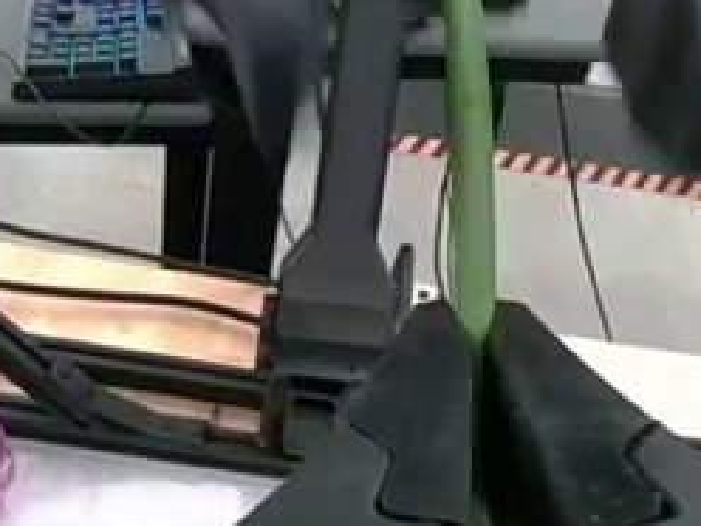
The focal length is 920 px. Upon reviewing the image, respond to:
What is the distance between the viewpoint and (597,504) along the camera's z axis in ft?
0.208

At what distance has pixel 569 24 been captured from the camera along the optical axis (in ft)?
2.929

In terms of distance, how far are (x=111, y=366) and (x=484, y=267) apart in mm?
568

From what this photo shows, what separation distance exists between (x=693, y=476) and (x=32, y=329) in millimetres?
657

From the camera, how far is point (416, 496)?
0.063 meters

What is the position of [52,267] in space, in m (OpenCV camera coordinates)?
(-0.230, 0.002, 0.716)

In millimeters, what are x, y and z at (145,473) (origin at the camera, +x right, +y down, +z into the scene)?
(-131, 134, 603)

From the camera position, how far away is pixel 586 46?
0.868m

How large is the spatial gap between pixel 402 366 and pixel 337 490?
2.4cm

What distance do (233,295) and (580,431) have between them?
2.171ft

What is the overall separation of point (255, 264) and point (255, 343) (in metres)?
0.244

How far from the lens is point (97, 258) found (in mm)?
748

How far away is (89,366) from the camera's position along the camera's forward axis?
0.636 meters

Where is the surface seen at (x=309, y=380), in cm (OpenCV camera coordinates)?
(-2.5, 7.3, 59.0)

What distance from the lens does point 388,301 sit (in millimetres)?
531

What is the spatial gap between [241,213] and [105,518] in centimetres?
37.0

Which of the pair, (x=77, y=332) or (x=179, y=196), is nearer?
(x=77, y=332)

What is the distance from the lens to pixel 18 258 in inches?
28.33

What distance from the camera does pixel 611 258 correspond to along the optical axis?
2297 millimetres
